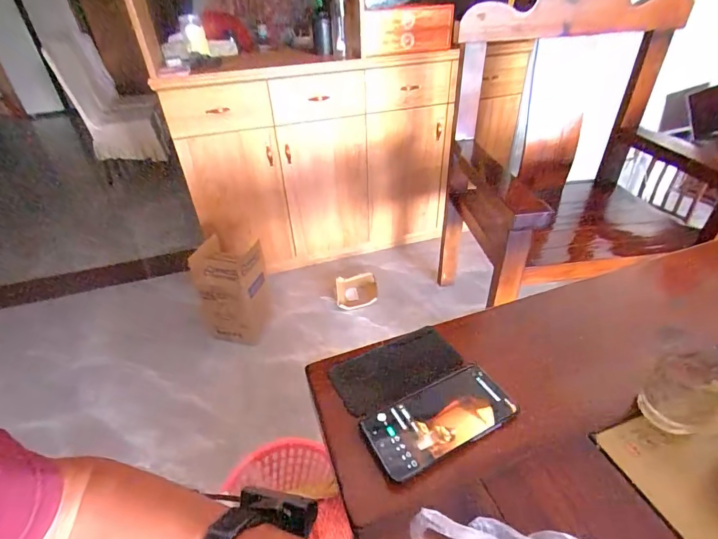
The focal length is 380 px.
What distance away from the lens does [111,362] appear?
142.6 cm

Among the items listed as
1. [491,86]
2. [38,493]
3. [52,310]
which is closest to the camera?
[38,493]

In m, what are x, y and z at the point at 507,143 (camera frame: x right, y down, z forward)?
(0.798, -0.675, 2.037)

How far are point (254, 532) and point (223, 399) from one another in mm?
1091

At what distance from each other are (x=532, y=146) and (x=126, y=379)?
174.4 cm

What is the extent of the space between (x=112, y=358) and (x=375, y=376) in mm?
1381

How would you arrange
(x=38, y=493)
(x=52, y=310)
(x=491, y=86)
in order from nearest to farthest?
(x=38, y=493), (x=52, y=310), (x=491, y=86)

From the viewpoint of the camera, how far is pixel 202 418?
1238 mm

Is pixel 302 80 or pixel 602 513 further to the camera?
pixel 302 80

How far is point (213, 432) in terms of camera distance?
1.199 m

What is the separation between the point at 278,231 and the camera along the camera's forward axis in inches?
66.62

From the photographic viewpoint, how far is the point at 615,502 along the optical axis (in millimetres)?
354

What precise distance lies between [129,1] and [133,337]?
119.2 centimetres

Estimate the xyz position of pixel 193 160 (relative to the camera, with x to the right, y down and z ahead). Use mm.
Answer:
(-664, -439, 1520)

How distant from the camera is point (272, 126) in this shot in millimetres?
1474

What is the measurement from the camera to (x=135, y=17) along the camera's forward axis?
1.223m

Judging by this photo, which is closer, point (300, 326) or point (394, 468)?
point (394, 468)

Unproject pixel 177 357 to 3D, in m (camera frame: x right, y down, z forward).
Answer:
(-0.682, 0.329, 1.426)

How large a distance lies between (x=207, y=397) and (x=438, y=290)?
100.8 cm

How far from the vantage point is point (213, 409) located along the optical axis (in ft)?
4.141

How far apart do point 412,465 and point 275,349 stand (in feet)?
3.658

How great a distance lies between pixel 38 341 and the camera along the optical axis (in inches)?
57.88

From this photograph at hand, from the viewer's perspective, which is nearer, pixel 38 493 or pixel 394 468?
pixel 38 493
